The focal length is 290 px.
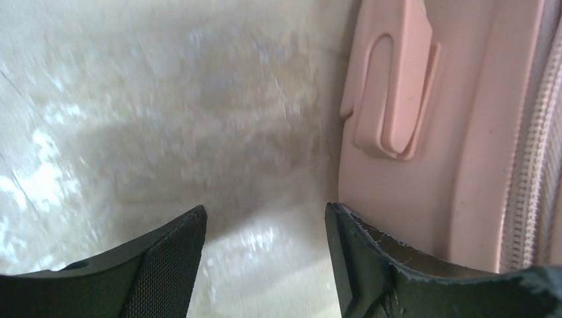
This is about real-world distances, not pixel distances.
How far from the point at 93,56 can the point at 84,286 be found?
4.18 inches

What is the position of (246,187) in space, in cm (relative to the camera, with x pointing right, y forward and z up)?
(-2.2, 16.0, -1.4)

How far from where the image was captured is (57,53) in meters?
0.116

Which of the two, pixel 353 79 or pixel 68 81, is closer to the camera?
pixel 68 81

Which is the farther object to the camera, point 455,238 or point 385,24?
point 385,24

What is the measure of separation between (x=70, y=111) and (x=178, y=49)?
54 millimetres

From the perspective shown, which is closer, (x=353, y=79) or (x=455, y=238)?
(x=455, y=238)

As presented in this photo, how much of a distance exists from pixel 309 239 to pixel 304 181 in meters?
0.038

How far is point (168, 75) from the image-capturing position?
5.35 inches

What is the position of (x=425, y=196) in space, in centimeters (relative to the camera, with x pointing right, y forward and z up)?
(5.9, 11.9, -1.5)

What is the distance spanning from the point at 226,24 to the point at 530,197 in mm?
148

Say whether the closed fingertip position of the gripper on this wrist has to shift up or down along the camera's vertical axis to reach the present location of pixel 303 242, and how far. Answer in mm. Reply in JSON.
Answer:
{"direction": "down", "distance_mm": 28}

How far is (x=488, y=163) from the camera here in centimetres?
10.4

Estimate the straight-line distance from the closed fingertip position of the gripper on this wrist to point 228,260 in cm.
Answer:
4.2

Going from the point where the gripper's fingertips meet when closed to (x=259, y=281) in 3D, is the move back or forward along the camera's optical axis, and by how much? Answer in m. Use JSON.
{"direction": "forward", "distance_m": 0.023}

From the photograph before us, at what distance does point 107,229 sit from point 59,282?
0.094 m

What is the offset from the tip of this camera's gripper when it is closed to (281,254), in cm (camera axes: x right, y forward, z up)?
(0.6, 2.8, -3.3)

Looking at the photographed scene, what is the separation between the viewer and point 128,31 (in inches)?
4.98

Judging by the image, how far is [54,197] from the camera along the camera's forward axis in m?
0.121

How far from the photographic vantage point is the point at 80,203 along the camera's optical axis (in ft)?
0.411

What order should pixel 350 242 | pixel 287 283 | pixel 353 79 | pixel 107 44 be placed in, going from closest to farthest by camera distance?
pixel 350 242, pixel 107 44, pixel 353 79, pixel 287 283

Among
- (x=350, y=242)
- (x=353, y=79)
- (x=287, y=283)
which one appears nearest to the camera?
(x=350, y=242)

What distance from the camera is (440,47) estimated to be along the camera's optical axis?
126 mm

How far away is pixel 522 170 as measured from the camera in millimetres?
97

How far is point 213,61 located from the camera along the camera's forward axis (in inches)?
5.69

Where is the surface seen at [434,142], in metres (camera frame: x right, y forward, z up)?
(0.064, 0.121, 0.008)

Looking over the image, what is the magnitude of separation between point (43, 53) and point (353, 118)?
0.458ft
